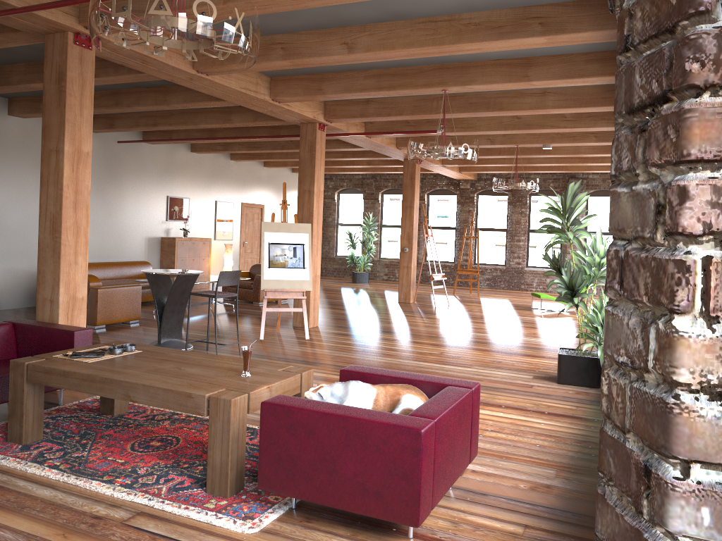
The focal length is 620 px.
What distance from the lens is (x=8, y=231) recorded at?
1008cm

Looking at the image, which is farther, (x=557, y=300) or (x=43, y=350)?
(x=557, y=300)

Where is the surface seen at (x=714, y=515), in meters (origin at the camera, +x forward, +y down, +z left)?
(0.64, 0.28, -0.36)

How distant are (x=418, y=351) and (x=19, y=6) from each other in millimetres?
5556

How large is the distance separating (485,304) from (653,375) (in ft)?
43.5

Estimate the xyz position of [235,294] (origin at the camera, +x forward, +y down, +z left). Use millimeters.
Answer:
(7148, 601, 1440)

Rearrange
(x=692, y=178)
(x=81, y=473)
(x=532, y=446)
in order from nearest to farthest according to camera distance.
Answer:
(x=692, y=178)
(x=81, y=473)
(x=532, y=446)

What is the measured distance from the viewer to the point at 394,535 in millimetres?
3036

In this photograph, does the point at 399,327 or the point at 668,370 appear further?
the point at 399,327

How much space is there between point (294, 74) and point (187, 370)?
15.6 ft

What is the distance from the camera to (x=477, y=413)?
12.1 feet

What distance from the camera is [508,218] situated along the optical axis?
17450 millimetres

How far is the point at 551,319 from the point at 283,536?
9.44m

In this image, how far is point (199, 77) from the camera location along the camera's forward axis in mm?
6764

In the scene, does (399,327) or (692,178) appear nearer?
(692,178)

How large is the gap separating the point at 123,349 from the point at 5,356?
1.49m

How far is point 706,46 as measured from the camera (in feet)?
2.10

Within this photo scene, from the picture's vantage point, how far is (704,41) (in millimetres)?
643

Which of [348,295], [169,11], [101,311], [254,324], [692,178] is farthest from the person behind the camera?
[348,295]

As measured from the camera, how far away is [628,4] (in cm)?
78

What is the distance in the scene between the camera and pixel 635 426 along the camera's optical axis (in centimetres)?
73

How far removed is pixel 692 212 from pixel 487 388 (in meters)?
5.68

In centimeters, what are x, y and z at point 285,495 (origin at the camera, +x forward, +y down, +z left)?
(307, 125, 37)
